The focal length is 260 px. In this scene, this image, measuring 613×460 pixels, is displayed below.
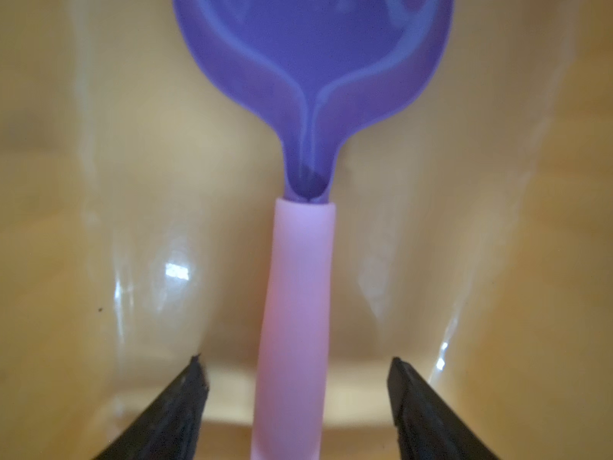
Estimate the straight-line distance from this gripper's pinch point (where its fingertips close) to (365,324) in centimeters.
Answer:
3.1

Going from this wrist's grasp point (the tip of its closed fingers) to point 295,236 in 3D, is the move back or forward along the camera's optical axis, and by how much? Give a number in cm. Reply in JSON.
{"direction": "back", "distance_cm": 1.8}

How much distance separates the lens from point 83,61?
0.07 m

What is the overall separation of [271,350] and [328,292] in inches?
0.98

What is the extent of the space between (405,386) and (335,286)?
38 mm

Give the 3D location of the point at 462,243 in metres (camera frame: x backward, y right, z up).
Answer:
(-0.103, 0.061, -0.005)

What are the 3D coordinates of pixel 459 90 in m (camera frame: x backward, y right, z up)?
(-0.087, 0.051, 0.043)

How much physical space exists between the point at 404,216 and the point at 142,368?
0.362ft

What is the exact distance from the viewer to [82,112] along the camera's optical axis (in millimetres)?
71

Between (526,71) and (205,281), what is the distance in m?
0.13

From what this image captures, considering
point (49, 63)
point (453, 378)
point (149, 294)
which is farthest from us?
point (453, 378)

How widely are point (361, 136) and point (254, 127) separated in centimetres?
3.4

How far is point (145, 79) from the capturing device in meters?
0.07

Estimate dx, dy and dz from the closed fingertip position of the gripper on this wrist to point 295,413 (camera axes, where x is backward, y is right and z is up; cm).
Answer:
(1.2, -0.2, -0.4)

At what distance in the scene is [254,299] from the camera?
0.311ft

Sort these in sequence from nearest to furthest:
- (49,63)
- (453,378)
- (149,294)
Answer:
(49,63), (149,294), (453,378)

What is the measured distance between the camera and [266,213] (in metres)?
0.09

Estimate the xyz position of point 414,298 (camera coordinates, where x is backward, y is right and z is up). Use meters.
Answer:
(-0.106, 0.044, -0.026)

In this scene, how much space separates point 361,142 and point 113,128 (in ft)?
0.25

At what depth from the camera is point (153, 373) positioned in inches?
3.77

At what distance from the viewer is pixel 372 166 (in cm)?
8.9

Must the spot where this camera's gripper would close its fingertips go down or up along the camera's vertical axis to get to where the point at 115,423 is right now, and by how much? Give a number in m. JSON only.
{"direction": "down", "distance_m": 0.019}

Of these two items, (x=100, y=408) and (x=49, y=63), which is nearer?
(x=49, y=63)

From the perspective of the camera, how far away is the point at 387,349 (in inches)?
4.32

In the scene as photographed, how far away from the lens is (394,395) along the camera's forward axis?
0.311ft

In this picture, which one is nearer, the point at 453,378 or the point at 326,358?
the point at 326,358

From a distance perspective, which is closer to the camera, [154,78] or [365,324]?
[154,78]
